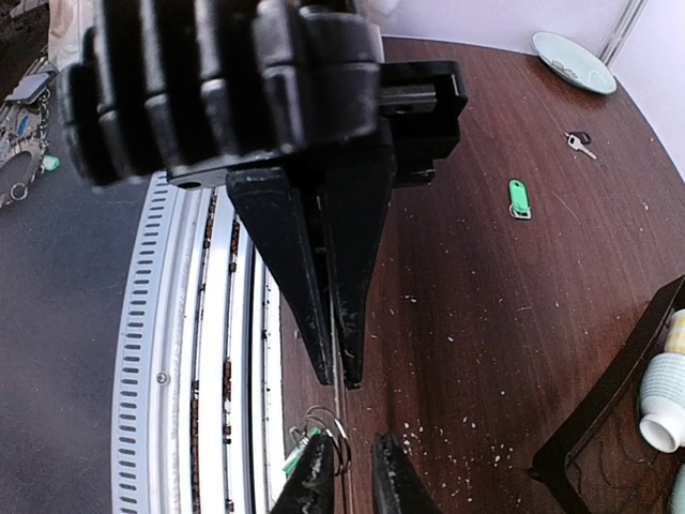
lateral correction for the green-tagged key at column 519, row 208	Right.
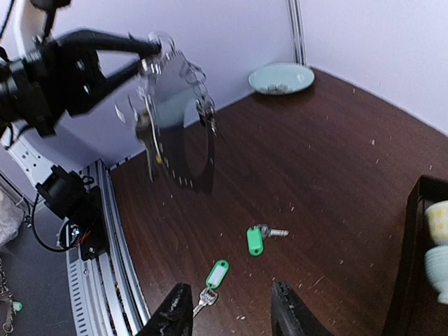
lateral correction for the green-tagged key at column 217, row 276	Left.
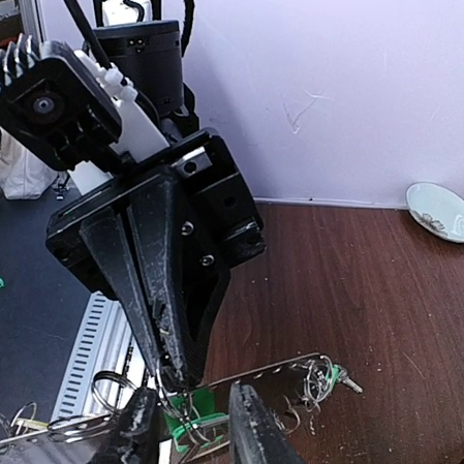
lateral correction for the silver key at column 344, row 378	Right.
